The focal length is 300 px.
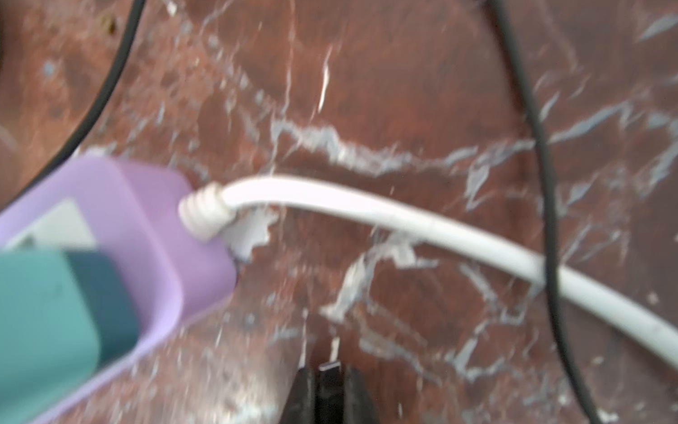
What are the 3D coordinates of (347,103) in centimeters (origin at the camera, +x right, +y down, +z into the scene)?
(0.3, -3.3, 10.1)

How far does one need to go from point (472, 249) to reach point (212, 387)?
0.094 meters

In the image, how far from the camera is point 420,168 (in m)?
0.099

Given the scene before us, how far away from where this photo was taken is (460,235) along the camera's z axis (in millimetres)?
93

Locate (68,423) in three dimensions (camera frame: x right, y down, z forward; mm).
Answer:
(-96, 70, 105)

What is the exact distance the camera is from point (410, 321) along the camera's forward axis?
98mm

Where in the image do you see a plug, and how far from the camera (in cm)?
(330, 366), 9.8 cm

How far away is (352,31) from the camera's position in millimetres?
101

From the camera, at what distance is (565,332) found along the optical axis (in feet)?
0.311

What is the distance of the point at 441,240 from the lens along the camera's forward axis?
94mm

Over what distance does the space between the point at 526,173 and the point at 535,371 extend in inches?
2.21

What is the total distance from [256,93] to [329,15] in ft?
0.114

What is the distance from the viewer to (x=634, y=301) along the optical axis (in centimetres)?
9.4

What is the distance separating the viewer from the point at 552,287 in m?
0.093

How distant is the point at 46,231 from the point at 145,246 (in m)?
0.028
